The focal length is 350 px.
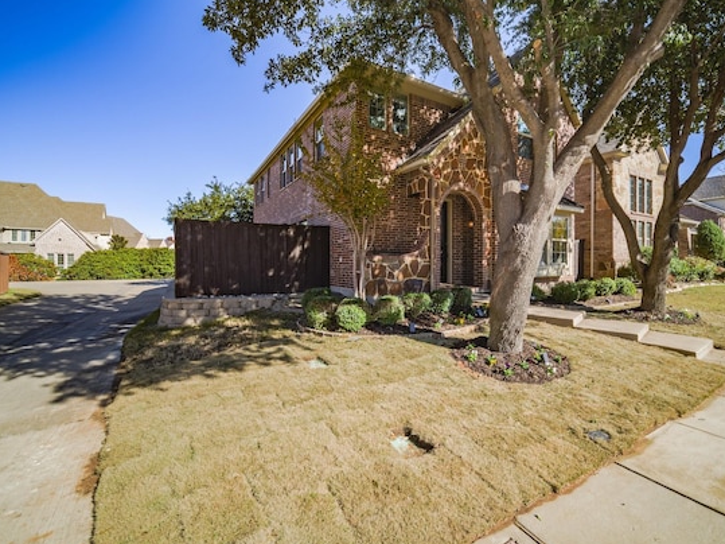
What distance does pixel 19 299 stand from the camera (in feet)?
48.9

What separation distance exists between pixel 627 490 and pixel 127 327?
10484mm

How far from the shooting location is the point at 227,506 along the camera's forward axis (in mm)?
2653

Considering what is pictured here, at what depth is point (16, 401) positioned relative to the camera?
4.96m

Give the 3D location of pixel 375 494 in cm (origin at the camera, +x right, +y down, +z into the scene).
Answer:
(12, 169, 270)

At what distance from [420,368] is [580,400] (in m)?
2.12

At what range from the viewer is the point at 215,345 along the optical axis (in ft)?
22.9

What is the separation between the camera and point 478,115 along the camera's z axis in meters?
5.78

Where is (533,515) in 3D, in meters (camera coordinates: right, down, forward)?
(1.23, 1.73, 2.45)

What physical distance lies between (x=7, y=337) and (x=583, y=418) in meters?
11.7

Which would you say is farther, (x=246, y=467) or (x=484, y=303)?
(x=484, y=303)

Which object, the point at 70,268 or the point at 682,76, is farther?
the point at 70,268

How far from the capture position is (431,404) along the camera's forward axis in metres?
4.13

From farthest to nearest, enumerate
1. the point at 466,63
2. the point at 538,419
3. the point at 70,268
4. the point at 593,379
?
the point at 70,268 → the point at 466,63 → the point at 593,379 → the point at 538,419

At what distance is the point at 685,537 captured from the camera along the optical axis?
2.16 m

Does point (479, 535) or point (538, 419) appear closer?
point (479, 535)

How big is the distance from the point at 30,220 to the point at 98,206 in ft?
33.6

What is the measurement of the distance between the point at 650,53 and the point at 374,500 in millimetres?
6708

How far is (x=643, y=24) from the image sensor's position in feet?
19.6

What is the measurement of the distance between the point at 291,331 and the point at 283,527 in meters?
5.30

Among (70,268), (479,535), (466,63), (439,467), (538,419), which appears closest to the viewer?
(479,535)

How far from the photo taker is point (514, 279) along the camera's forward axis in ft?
17.4

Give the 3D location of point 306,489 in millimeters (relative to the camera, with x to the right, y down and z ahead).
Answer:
(-422, 1687, 2795)
